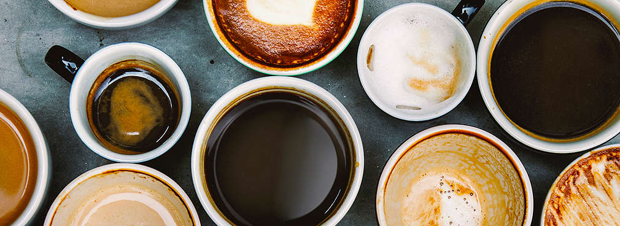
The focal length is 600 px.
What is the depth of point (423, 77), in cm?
33.9
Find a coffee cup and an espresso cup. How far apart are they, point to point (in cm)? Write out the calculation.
Coffee cup: pixel (128, 104), depth ≈ 33.3 cm
Espresso cup: pixel (95, 71), depth ≈ 32.0 cm
Offset in the image plane ≈ 2.2 cm
Depth offset = 33.3 - 32.0 = 1.3 cm
Straight-line distance = √(offset in the image plane² + depth offset²) = √(2.2² + 1.3²) = 2.6 cm
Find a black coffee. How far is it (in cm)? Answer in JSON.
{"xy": [132, 107], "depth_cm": 33.2}
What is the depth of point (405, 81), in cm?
33.9
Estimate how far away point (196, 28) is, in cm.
34.5
